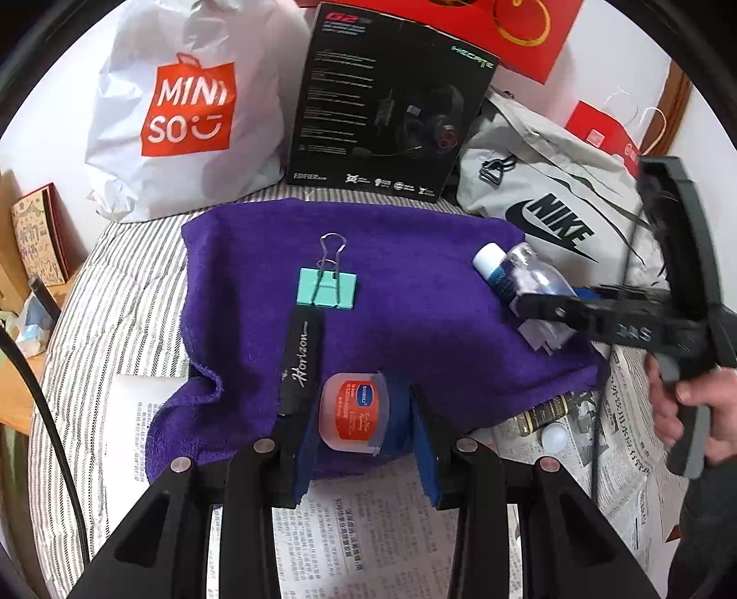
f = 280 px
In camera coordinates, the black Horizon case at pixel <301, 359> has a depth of 17.1 cm.
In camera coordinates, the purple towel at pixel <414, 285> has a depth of 24.9 cm.
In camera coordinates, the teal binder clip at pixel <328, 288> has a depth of 20.8 cm.
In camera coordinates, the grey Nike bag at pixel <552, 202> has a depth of 28.6 cm.
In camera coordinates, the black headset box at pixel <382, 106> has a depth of 24.7 cm.
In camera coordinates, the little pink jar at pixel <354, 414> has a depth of 10.4 cm.
